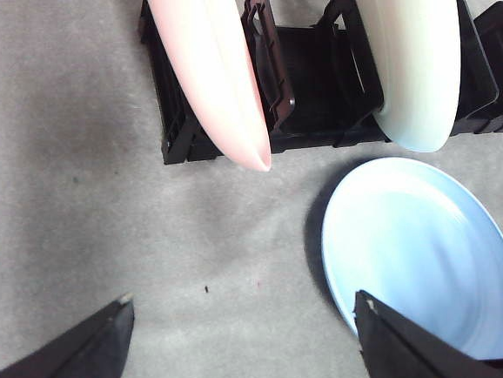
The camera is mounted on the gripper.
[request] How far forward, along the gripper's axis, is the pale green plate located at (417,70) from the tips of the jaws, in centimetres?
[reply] 14.4 centimetres
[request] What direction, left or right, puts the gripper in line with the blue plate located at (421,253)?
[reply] right
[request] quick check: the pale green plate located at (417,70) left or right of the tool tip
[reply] right
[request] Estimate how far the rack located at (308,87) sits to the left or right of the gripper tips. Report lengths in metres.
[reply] 0.057 metres to the right
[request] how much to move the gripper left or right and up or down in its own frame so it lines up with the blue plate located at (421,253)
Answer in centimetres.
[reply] 16.6 centimetres to the right / 9.9 centimetres down
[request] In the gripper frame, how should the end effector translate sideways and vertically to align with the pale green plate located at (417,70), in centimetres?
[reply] 10.1 centimetres to the right / 6.5 centimetres up
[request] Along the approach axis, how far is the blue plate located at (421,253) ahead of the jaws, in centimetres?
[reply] 23.1 centimetres
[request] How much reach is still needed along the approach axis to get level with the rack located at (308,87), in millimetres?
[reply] 274 millimetres
